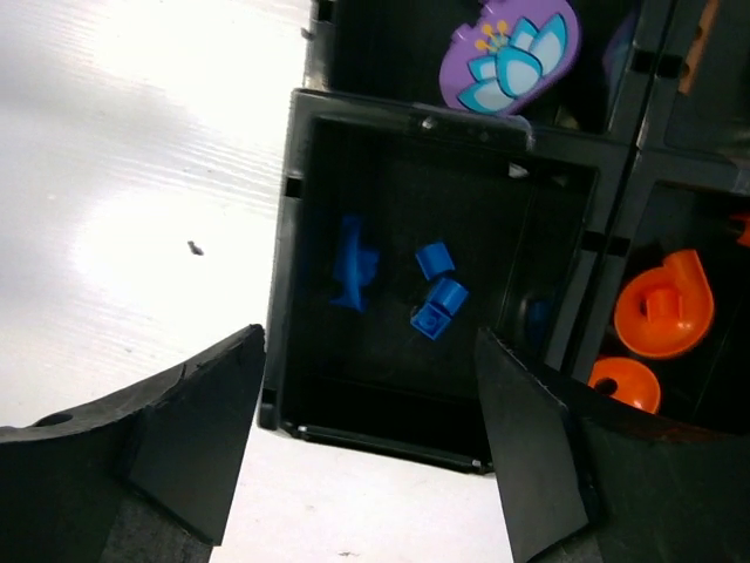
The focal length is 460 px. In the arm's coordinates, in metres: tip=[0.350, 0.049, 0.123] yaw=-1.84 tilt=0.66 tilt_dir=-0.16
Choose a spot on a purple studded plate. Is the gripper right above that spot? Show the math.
Purple studded plate: at (500, 61)
Going straight down, the gripper lands at: (393, 268)
Offset right in the picture: about 0.050 m
Offset up in the picture: about 0.099 m
Picture right, in the arm's axes = (cos(yaw), sin(yaw)) = (cos(-1.84), sin(-1.84)) = (-0.266, -0.964)
Picture up, in the arm's axes = (-sin(yaw), cos(yaw)) = (0.964, -0.266)
Move = offset right * picture right + offset up * picture up = 0.050 * (-0.266, -0.964) + 0.099 * (0.964, -0.266) = (0.082, -0.075) m
New position = tip + move = (0.350, 0.049) + (0.082, -0.075) = (0.432, -0.026) m
Distance to move = sqrt(0.082^2 + (-0.075)^2) = 0.111 m
Lined up (within 0.02 m)? 0.111 >= 0.02, so no
